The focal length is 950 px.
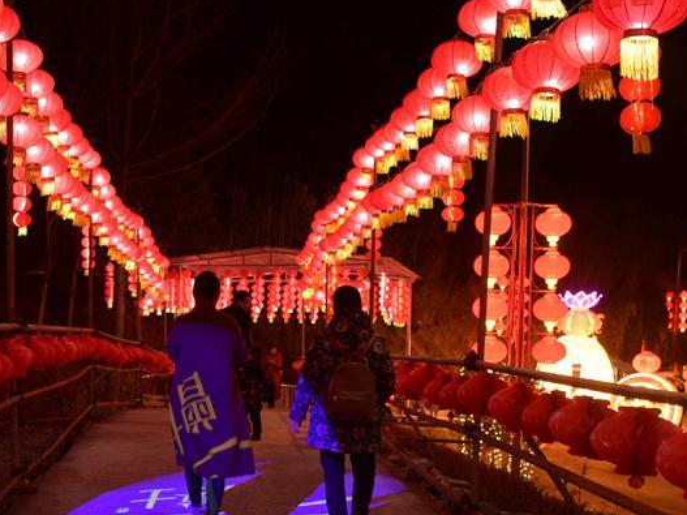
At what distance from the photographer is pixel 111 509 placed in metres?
6.75

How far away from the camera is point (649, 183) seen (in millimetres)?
50551

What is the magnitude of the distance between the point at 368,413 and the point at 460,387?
120 cm

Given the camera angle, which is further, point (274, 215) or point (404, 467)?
point (274, 215)

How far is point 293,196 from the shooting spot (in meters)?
35.5

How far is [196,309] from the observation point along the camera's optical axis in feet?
19.2

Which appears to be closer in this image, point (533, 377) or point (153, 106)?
point (533, 377)

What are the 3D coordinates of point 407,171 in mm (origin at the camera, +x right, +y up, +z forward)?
(894, 1213, 13401)

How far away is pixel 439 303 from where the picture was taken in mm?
34445

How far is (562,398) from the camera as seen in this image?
5.23 metres

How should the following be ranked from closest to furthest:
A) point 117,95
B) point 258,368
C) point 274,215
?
point 258,368 → point 117,95 → point 274,215

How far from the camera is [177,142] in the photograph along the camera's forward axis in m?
24.0

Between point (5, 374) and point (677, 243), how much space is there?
46592mm

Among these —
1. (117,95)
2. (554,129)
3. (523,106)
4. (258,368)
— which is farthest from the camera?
(554,129)

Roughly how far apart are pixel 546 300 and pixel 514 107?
10324 mm

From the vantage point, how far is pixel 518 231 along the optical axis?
18818mm

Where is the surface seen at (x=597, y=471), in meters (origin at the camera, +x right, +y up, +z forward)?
(5.20, -4.38, 19.84)

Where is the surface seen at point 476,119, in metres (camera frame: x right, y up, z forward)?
(1.43, 1.49, 10.32)

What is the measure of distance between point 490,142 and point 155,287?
18849 millimetres

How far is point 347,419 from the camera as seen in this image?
5620mm

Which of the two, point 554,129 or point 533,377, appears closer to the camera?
point 533,377

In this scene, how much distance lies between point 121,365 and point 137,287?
26.4ft

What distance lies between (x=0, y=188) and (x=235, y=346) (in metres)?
17.1
